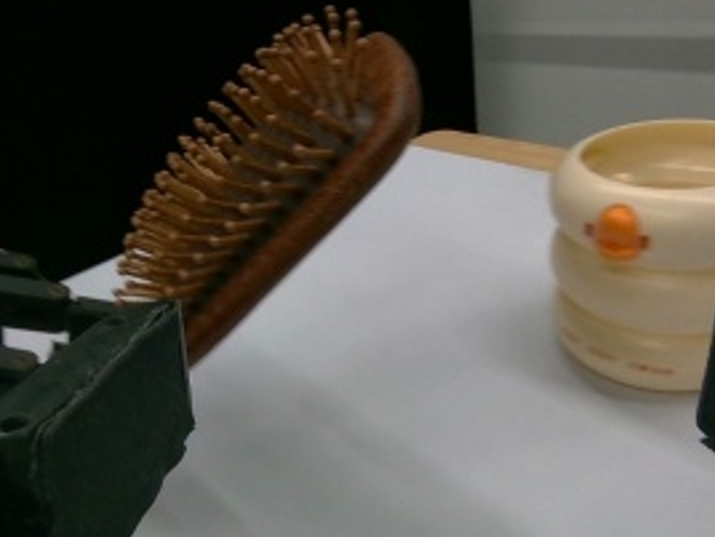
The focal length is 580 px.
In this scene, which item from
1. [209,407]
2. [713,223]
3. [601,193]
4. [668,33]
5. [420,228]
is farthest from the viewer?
[668,33]

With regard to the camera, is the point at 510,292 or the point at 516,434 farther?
the point at 510,292

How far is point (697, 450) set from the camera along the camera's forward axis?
0.23m

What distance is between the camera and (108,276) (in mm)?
468

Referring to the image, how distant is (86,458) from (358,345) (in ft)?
0.87

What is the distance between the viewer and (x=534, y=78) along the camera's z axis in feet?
5.09

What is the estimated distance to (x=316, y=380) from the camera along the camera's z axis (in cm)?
31.2

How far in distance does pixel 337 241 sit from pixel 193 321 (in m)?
0.27

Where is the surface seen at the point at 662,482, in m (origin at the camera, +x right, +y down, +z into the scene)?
(0.120, 0.084, 0.217)

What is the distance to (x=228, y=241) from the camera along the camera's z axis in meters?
0.18

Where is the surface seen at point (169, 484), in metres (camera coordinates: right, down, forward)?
(-0.086, 0.100, 0.270)

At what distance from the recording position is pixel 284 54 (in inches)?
7.28

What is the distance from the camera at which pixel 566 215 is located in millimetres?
244

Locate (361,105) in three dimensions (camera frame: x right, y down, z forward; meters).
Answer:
(0.001, -0.046, 0.165)

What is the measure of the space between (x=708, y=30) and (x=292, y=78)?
4.474 ft

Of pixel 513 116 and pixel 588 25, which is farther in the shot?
pixel 513 116

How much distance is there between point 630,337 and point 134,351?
8.83 inches

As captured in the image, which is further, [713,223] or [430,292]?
[430,292]

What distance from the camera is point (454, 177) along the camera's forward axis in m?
0.51

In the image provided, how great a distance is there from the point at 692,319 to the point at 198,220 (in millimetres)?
195

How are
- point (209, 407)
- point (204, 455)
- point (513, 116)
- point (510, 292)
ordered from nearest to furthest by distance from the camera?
point (204, 455)
point (209, 407)
point (510, 292)
point (513, 116)

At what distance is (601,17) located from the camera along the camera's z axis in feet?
4.44

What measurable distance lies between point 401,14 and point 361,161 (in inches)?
55.63
